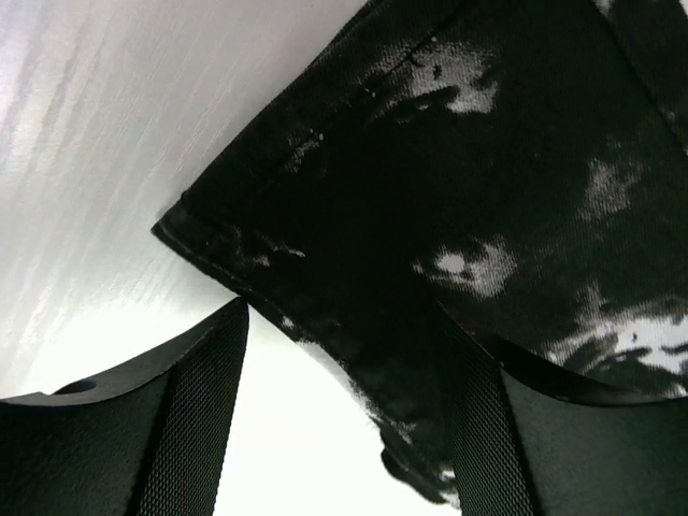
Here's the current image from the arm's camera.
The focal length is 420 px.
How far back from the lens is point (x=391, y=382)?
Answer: approximately 15.0 cm
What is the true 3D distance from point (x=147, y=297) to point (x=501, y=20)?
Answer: approximately 13.8 cm
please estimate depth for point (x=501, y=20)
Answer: approximately 11.1 cm
